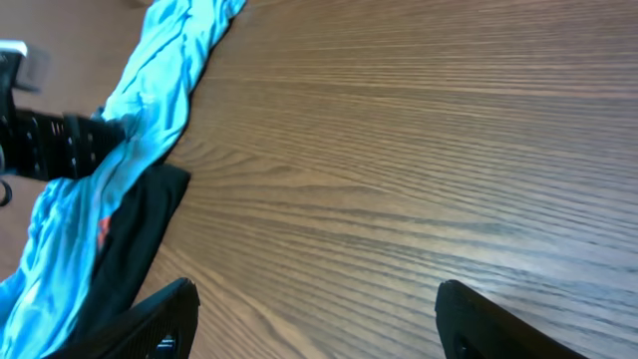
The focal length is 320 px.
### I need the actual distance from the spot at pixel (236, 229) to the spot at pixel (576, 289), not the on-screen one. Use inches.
Approx. 10.1 in

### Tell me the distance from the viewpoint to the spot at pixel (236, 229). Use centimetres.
Approx. 31.0 cm

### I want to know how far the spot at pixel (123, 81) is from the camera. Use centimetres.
Approx. 52.2 cm

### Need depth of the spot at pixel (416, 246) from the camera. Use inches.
Approx. 8.7 in

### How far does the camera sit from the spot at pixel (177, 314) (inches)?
Approx. 3.2 in

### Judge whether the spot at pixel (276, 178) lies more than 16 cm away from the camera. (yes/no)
Yes

